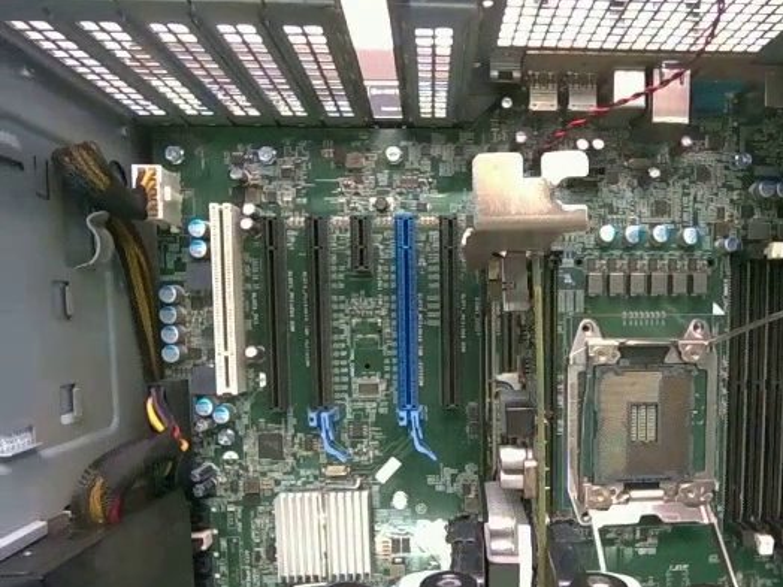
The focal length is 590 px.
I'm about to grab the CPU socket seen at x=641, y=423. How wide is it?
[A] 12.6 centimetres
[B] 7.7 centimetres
[B] 7.7 centimetres
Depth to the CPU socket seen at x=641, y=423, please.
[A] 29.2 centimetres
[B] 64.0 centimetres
[A] 29.2 centimetres
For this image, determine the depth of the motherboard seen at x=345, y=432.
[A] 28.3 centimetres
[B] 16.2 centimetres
[A] 28.3 centimetres
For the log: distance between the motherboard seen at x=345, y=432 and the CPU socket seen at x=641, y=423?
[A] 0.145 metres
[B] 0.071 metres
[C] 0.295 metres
[A] 0.145 metres
